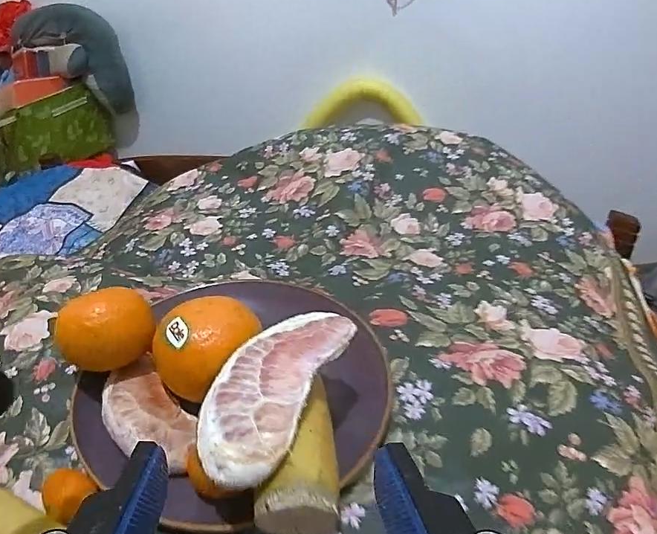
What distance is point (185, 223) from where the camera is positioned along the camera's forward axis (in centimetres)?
54.0

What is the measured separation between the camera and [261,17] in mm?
1335

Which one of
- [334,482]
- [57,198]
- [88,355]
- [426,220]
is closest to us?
[334,482]

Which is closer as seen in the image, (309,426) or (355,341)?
(309,426)

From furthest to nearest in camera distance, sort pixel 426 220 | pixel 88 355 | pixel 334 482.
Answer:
pixel 426 220, pixel 88 355, pixel 334 482

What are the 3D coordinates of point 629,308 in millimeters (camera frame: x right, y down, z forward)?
(328, 29, 421)

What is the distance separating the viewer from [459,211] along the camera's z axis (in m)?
0.544

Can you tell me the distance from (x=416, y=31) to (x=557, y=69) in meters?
0.435

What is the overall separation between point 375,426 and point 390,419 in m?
0.023

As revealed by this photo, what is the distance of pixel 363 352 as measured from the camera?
281mm

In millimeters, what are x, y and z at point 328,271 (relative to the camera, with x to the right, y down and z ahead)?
(0, 4, 450)

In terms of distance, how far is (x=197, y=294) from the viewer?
13.11 inches

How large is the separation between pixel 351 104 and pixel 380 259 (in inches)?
42.18

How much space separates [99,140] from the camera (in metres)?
1.585

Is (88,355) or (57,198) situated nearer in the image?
(88,355)

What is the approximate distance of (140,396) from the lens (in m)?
0.238

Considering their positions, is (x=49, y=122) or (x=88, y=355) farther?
(x=49, y=122)

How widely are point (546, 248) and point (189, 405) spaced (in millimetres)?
412

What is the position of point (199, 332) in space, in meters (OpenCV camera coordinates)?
(-0.068, 0.034, 0.236)

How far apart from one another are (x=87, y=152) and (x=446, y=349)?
1.632 m

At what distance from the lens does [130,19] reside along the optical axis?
55.63 inches

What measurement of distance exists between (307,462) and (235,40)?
1.513 meters

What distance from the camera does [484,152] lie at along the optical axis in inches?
24.89
